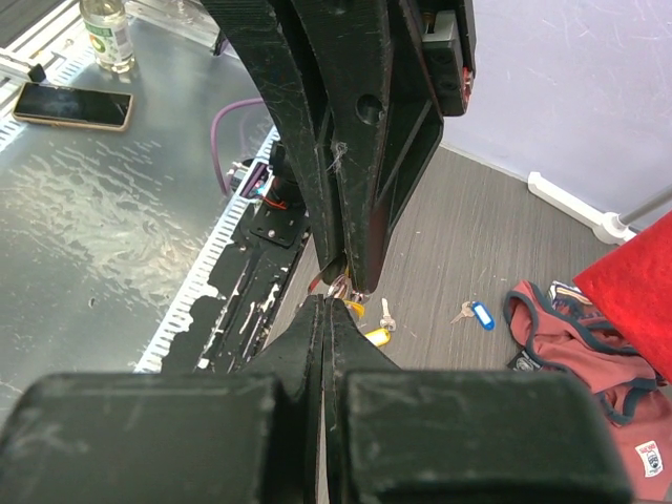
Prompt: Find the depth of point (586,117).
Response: About 73.9 cm

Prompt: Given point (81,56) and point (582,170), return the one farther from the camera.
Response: Point (582,170)

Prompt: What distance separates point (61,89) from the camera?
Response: About 66.8 cm

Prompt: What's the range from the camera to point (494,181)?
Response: About 80.6 cm

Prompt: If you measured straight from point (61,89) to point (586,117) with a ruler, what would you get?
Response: About 90.8 cm

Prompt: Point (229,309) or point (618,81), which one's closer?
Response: Point (229,309)

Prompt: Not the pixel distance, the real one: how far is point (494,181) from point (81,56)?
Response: About 79.3 cm

